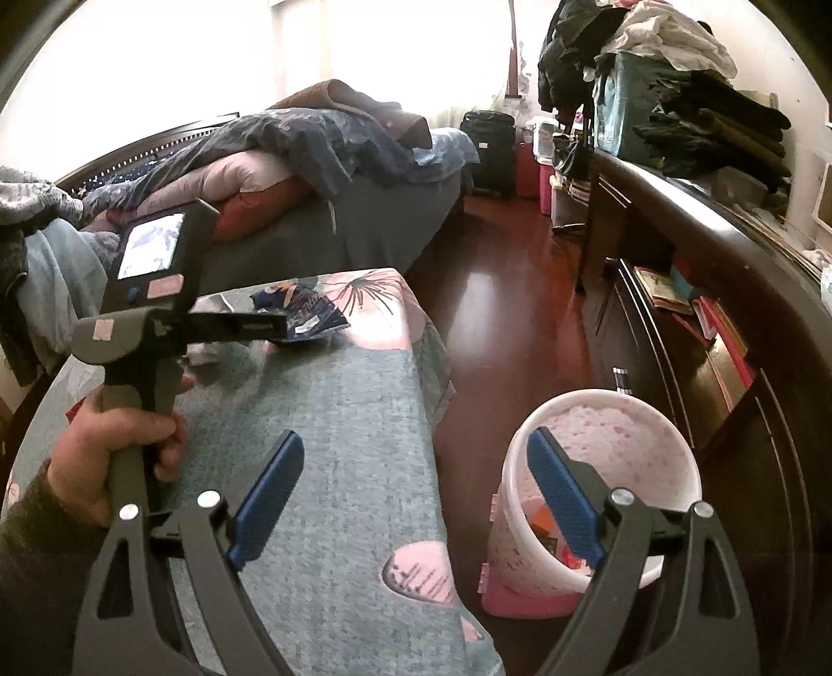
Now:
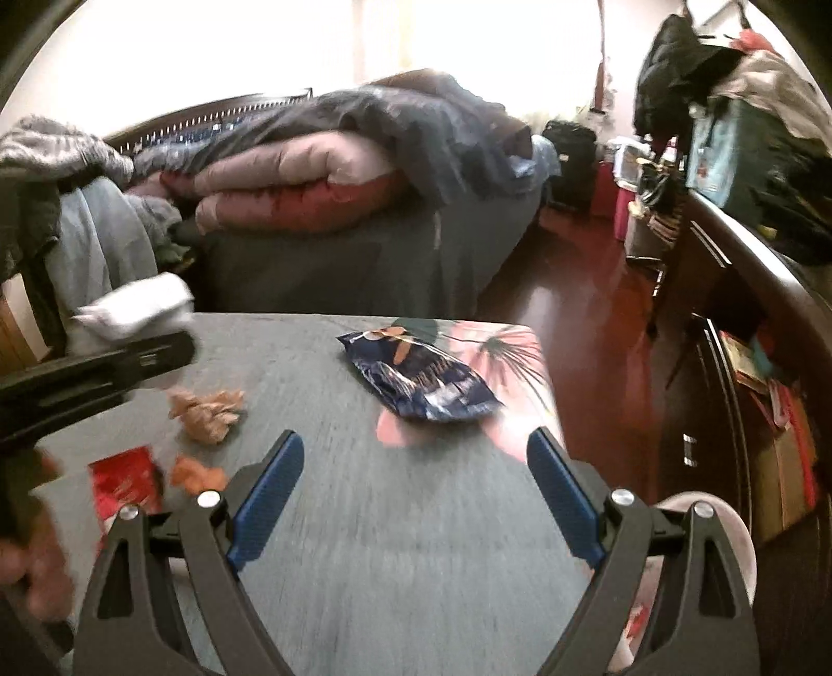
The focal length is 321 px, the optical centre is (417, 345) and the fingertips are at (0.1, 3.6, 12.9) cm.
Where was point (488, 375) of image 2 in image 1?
[349, 301]
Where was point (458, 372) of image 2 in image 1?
[322, 304]
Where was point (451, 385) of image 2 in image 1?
[316, 314]
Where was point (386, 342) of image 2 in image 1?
[279, 293]
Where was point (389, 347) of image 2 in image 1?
[281, 296]
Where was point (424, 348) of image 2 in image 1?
[301, 291]
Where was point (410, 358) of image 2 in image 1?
[293, 301]
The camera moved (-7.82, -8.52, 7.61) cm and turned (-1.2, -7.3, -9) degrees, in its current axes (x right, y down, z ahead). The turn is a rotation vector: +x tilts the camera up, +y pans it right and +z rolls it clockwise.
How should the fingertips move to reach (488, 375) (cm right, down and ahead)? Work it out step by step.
In image 1: (349, 301)
Lens distortion: small
With the camera's turn undone = (349, 301) rotated by (1.2, 7.3, 9) degrees = (399, 288)
Parallax in x = 399 - 488 = -89 px
Pixels from centre = 399 - 417 = -18 px
Depth = (focal length * move right - pixels from centre * move ahead) / parallax = (321 * (-7.82) - (-18) * 7.61) / (-89) = (-2510.22 - (-136.98)) / (-89) = -2373.24 / (-89) = 26.7 cm
Right of the camera = (x - centre x) * depth / focal length = (488 - 417) * 26.7 / 321 = 5.9 cm
Down from the camera = (y - centre y) * depth / focal length = (375 - 345) * 26.7 / 321 = 2.5 cm
From the fingertips = (right, down, depth) - fingertips = (5.9, 2.5, 26.7) - (0.1, 3.6, 12.9) = (5.8, -1.1, 13.8) cm
Between the fingers? no
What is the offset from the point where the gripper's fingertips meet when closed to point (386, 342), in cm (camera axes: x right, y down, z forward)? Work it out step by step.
In image 1: (279, 293)
Lens distortion: too large to triangulate
Depth ≈ 26.4 cm
Right of the camera = (x - centre x) * depth / focal length = (386 - 417) * 26.4 / 321 = -2.5 cm
Down from the camera = (y - centre y) * depth / focal length = (342 - 345) * 26.4 / 321 = -0.2 cm
From the fingertips = (right, down, depth) - fingertips = (-2.5, -0.2, 26.4) - (0.1, 3.6, 12.9) = (-2.6, -3.8, 13.5) cm
Between the fingers? no
